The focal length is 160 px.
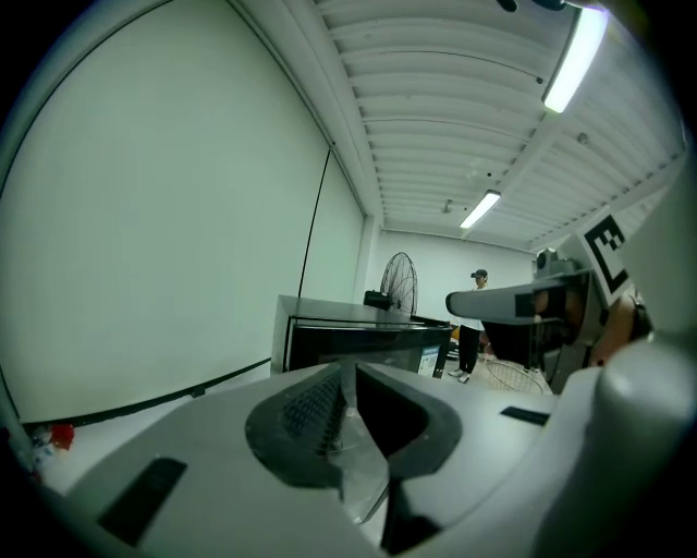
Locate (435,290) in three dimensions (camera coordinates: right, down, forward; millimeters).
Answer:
(2126, 247, 3708)

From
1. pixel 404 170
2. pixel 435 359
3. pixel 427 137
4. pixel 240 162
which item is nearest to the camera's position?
pixel 435 359

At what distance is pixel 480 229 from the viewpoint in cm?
314.4

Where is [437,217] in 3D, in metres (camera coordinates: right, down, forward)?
(1.957, -1.371, 3.198)

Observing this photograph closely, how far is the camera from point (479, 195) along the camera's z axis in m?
2.07

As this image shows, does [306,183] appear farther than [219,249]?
Yes

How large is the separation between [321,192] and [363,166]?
33.96 inches

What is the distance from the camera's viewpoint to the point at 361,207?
2878 millimetres

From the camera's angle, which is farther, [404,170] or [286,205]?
[404,170]

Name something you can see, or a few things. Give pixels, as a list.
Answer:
- fridge [359,332]
- person [475,324]

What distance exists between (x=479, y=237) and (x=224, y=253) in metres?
4.69

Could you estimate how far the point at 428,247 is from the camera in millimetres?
3788

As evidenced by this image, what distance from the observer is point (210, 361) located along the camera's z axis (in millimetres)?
665

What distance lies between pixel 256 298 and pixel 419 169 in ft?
8.41

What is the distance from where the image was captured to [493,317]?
9.9cm

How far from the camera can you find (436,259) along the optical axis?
146.86 inches

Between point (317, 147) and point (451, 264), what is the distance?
12.408 ft

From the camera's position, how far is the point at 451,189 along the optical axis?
219.1 cm
